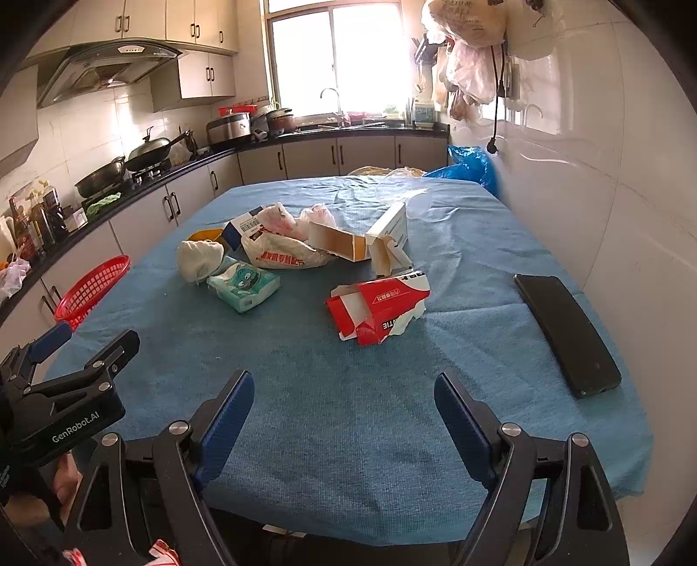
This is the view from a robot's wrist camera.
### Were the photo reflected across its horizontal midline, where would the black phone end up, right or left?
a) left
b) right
b

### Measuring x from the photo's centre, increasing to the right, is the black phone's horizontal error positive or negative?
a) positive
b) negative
a

